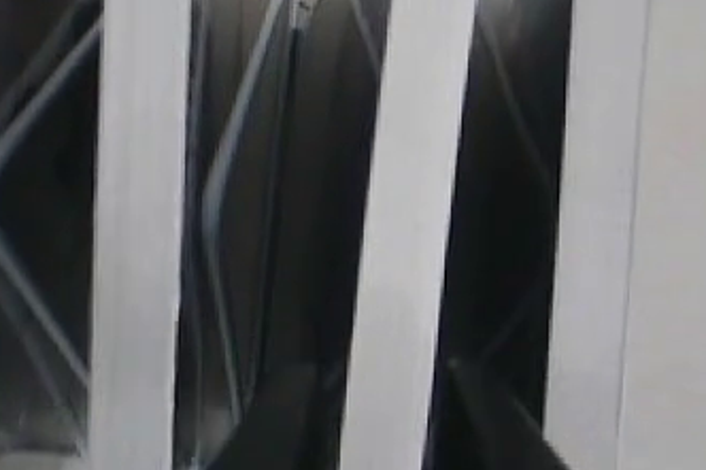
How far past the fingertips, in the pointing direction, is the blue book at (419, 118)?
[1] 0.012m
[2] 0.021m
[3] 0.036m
3
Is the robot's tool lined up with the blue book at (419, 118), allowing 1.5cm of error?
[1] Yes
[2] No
2
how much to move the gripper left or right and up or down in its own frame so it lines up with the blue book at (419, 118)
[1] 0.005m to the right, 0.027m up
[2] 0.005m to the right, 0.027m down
1
